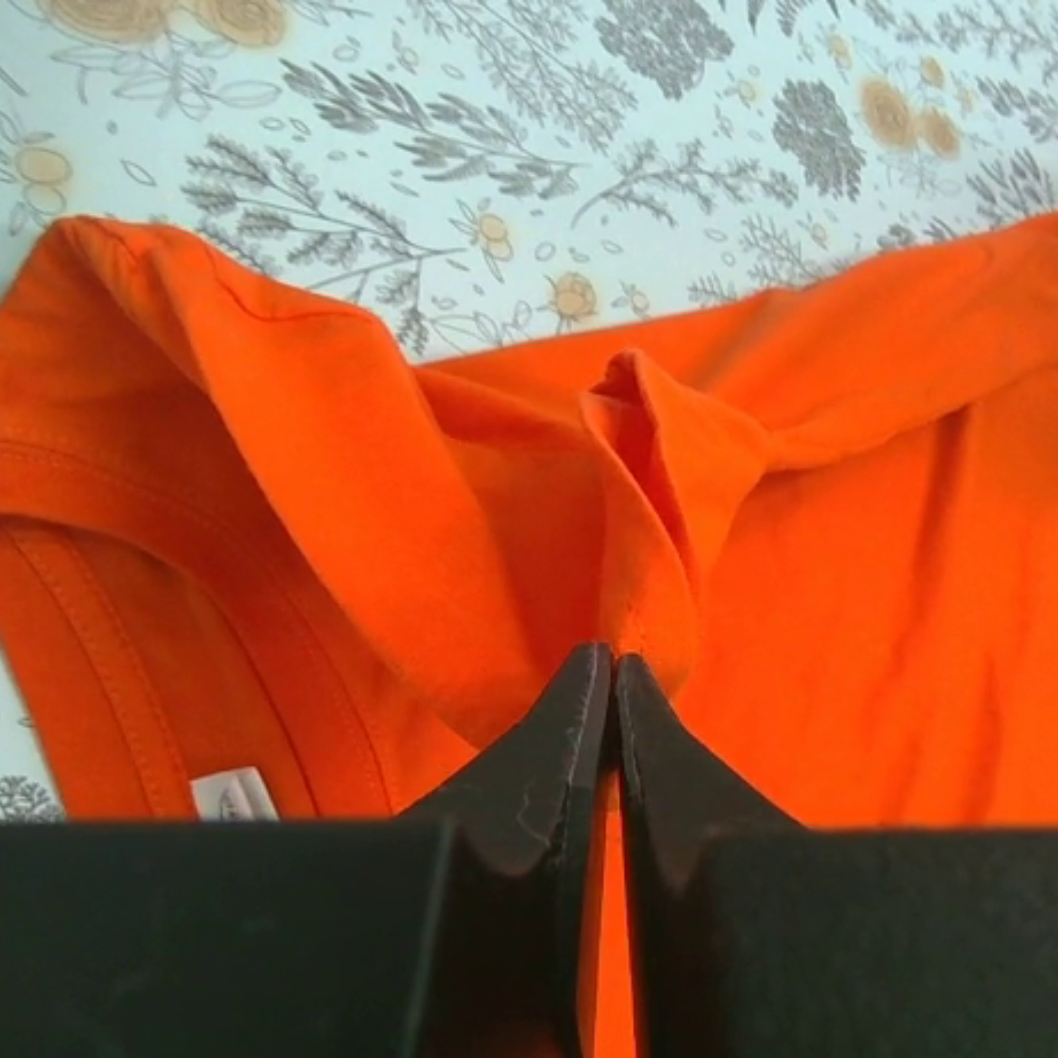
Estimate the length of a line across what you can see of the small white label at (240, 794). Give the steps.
True size ≈ 2.0 cm
Edge pixels: (193, 794), (267, 794)
Size in pixels = 267 - 193 = 74 px
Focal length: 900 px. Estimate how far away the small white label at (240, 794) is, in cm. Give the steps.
Depth = focal length · true size / size in pixels = 900 · 2.0 / 74 = 24.3 cm
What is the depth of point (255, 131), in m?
0.285
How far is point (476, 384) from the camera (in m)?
0.276
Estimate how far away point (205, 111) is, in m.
0.278
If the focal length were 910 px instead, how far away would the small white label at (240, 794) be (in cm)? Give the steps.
Depth = focal length · true size / size in pixels = 910 · 2.0 / 74 = 24.6 cm
